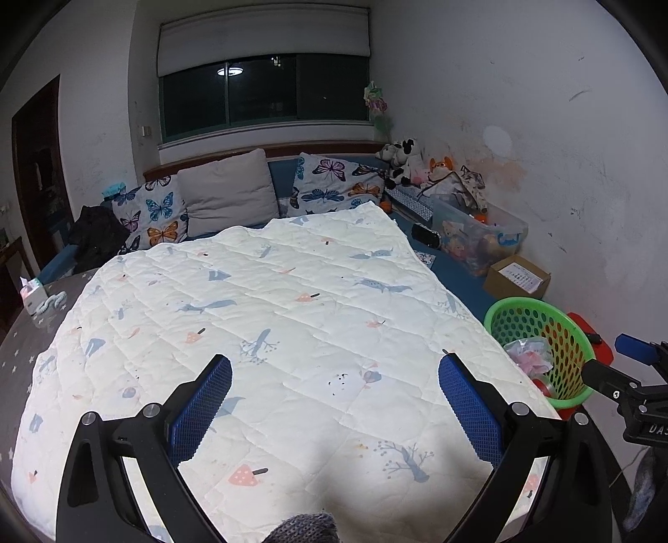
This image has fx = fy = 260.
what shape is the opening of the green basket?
The opening is round.
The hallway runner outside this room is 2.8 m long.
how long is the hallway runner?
2.8 m
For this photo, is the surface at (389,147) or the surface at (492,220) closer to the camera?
the surface at (492,220)
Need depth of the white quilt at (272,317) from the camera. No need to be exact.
0.36 m
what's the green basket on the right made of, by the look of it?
It looks like plastic.
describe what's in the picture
A white patterned quilt is spread out in front of two black gripper jaws with blue pads, with cushions, a clear storage bin, a cardboard box and a green basket around it in a room with a dark window.
